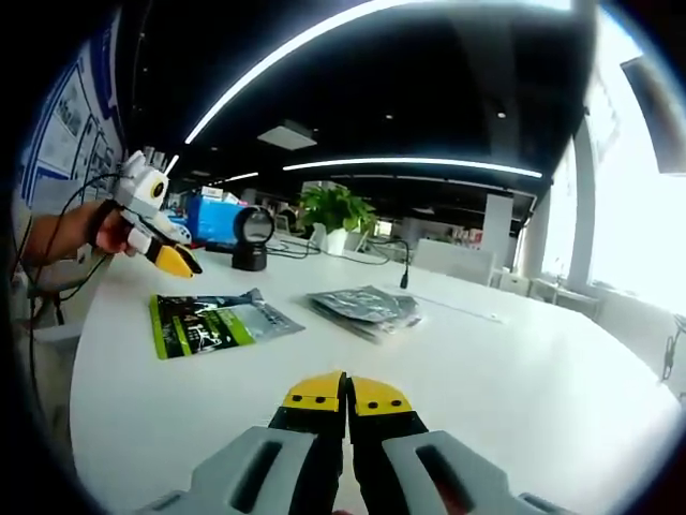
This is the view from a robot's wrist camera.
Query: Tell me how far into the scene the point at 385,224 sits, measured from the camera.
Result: It's roughly 215.7 inches from the lens.
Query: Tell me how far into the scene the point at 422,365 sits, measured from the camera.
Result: It's roughly 7.9 inches from the lens.
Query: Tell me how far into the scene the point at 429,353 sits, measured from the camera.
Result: It's roughly 9.0 inches from the lens.
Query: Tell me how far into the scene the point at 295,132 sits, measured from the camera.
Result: It's roughly 138.4 inches from the lens.
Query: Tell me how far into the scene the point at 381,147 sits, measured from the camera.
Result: It's roughly 156.2 inches from the lens.
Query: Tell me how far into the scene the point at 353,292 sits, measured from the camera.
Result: It's roughly 14.6 inches from the lens.
